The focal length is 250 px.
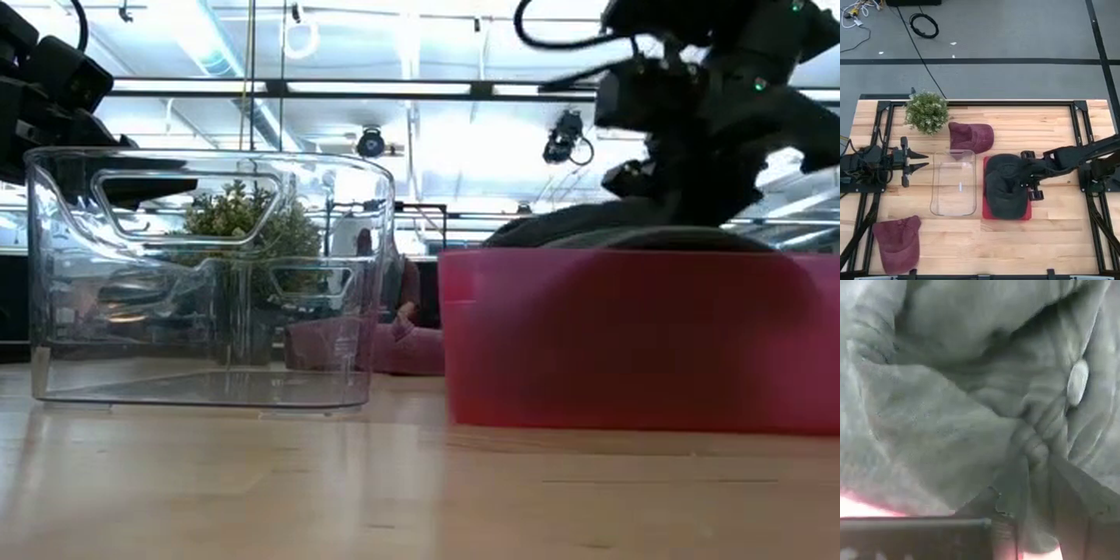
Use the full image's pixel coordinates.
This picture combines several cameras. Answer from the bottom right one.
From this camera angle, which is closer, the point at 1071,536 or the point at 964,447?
the point at 1071,536

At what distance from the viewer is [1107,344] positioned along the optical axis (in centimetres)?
11.3

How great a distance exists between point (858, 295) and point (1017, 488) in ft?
0.314

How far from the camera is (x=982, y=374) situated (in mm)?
116

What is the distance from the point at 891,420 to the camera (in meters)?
0.099

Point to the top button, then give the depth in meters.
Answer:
[1077,381], 0.106 meters

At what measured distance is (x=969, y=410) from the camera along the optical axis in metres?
0.100

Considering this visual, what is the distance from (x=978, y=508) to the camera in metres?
0.061

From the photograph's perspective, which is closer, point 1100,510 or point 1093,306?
point 1100,510

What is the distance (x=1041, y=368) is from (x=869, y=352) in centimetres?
7.1

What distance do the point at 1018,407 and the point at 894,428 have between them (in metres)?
0.049

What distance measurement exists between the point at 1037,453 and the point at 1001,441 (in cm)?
1.5

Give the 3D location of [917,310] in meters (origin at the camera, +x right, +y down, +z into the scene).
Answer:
(-0.024, -0.044, 0.105)

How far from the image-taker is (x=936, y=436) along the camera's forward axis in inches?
3.96

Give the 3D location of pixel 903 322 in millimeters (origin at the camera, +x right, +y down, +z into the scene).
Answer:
(-31, -40, 108)

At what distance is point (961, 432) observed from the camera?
100 millimetres

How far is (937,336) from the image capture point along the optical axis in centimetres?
10.9
